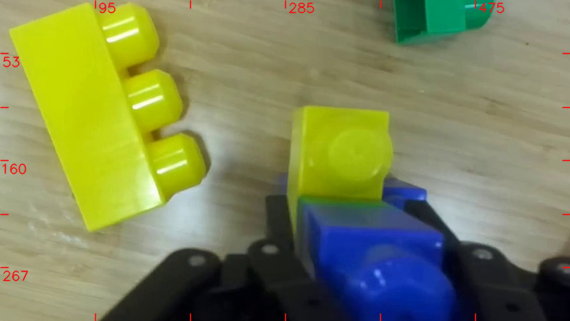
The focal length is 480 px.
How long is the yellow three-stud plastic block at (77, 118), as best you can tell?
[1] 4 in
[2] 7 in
[1] 4 in
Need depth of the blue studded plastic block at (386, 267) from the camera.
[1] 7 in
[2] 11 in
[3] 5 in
[3] 5 in
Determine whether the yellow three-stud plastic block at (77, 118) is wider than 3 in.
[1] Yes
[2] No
[2] No
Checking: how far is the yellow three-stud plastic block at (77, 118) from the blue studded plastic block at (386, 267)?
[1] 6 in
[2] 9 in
[1] 6 in
